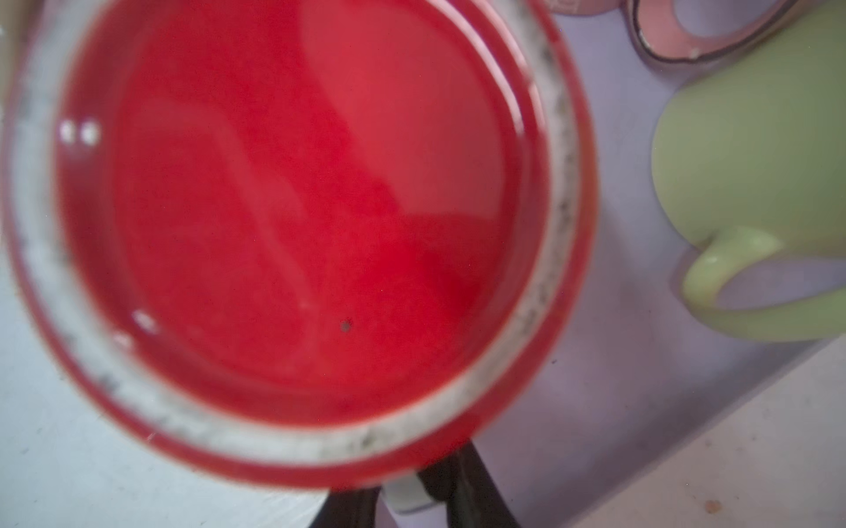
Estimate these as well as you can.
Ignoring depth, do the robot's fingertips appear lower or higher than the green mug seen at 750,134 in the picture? lower
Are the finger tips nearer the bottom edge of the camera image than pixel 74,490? no
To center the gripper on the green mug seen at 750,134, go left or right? right
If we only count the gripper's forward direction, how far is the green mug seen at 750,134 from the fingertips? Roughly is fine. 4 centimetres
